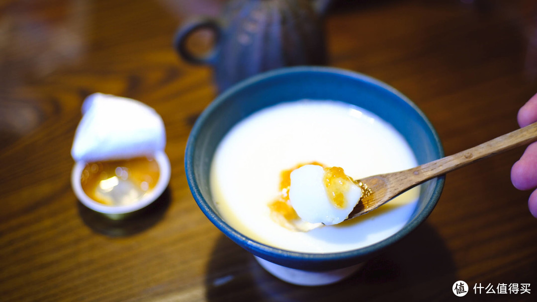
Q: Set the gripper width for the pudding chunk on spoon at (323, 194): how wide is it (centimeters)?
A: 3.1 centimeters
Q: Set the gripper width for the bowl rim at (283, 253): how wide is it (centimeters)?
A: 10.9 centimeters
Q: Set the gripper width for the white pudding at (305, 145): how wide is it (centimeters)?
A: 10.7 centimeters
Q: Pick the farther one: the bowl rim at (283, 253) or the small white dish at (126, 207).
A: The small white dish
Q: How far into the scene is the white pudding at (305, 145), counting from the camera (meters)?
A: 0.306 meters
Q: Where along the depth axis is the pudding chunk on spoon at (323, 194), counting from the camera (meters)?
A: 0.251 meters
